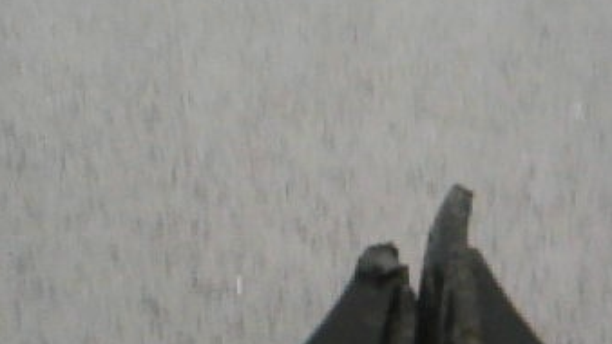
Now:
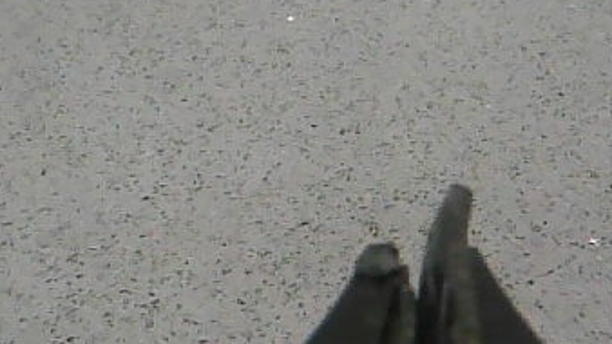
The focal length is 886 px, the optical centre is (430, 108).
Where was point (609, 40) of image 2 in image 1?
[590, 2]
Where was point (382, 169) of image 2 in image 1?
[379, 52]
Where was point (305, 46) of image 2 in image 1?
out of view
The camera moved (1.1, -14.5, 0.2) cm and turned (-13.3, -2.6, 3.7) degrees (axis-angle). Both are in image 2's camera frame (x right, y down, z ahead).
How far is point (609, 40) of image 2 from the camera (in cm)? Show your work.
Same point in image 1: (590, 2)
Lens distortion: small
Corrected for the turn = (590, 2) rotated by (13.3, 2.6, -3.7) degrees = (628, -231)
Parallax in y = -231 − 40 = -271 px
Pixels from centre = -231 − 108 = -339 px
Depth = (focal length × move down − pixels from centre × move ahead) / parallax = (886 × (-14.5) − (-339) × 0.2) / (-271) = (-12847 − (-67.8)) / (-271) = -12779.2 / (-271) = 47.2 cm
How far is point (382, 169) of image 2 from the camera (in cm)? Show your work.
Same point in image 1: (379, 52)
Lens distortion: small
Corrected for the turn = (379, 52) rotated by (13.3, 2.6, -3.7) degrees = (408, -159)
Parallax in y = -159 − 169 = -328 px
Pixels from centre = -159 − 108 = -267 px
Depth = (focal length × move down − pixels from centre × move ahead) / parallax = (886 × (-14.5) − (-267) × 0.2) / (-328) = (-12847 − (-53.4)) / (-328) = -12793.6 / (-328) = 39.0 cm
